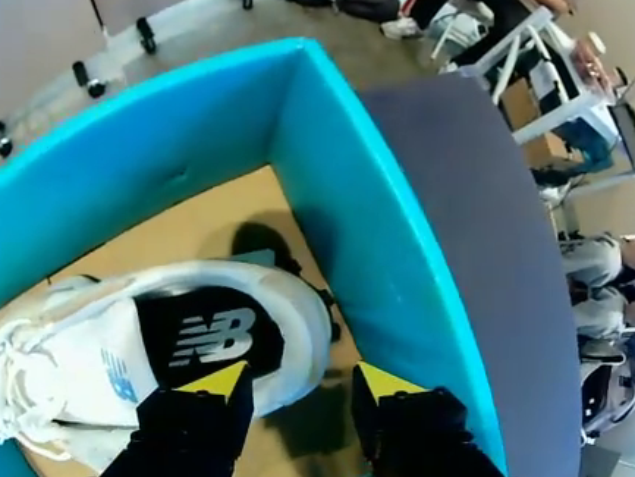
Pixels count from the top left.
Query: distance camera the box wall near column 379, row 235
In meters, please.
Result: 0.136
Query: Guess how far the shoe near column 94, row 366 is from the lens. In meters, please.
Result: 0.107
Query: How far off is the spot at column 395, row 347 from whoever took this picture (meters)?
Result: 0.171
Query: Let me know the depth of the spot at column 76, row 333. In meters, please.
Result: 0.113
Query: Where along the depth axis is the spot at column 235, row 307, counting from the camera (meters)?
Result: 0.175
